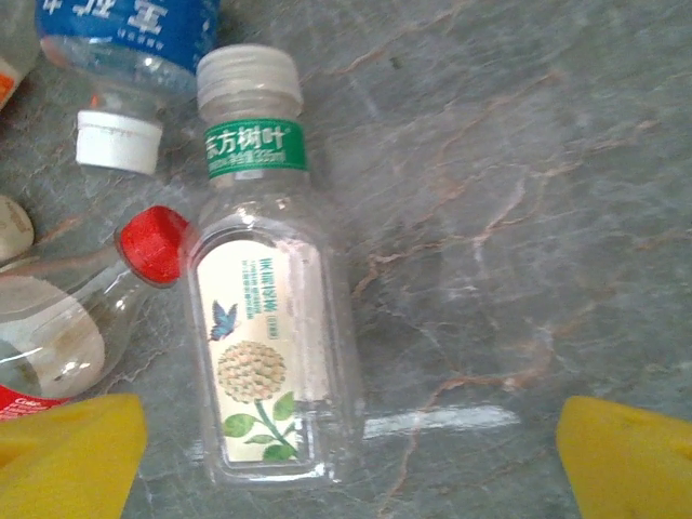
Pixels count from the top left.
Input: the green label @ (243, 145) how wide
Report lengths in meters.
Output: 0.019 meters
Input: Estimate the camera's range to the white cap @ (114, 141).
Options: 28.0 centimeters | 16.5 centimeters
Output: 16.5 centimeters
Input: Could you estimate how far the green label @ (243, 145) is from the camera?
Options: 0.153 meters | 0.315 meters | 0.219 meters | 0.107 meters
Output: 0.153 meters
